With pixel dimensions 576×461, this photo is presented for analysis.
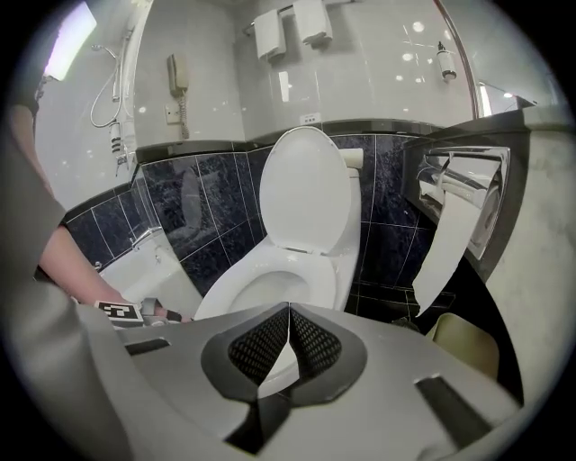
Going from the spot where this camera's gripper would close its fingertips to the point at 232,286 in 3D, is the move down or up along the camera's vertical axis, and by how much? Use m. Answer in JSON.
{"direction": "down", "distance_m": 0.111}

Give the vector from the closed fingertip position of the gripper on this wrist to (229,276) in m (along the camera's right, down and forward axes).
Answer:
(-0.190, 0.086, 0.314)

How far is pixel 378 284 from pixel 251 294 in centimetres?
75.4

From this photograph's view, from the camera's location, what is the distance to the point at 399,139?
0.39 metres

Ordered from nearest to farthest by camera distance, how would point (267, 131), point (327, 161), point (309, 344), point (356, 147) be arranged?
point (309, 344)
point (327, 161)
point (356, 147)
point (267, 131)

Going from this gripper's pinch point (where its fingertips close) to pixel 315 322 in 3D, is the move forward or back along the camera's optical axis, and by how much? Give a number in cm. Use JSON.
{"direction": "back", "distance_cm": 2.9}

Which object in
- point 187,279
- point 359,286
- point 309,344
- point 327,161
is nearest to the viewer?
point 309,344

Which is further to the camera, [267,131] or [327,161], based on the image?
[267,131]

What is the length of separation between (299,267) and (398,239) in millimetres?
534

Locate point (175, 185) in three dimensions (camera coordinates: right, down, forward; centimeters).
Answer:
(-45.4, -19.6, 42.9)

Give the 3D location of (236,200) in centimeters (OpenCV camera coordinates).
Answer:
(-30.3, -19.9, 73.3)

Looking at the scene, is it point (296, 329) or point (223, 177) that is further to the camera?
point (223, 177)

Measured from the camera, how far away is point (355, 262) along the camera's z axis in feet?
1.51

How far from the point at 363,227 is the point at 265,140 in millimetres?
699

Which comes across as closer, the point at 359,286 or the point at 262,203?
the point at 262,203

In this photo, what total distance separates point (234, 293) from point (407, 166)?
0.79 meters

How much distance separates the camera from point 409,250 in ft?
1.85

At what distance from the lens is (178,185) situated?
442 millimetres

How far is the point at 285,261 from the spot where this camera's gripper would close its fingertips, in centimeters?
38.1

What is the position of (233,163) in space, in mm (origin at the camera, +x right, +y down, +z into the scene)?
(-307, -396, 667)

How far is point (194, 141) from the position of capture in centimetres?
45.2

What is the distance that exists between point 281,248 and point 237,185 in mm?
472

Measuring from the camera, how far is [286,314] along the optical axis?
0.10 meters

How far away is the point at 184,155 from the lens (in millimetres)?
429

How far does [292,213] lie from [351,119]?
482 mm

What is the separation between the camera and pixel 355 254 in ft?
1.60

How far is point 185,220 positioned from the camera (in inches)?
19.51
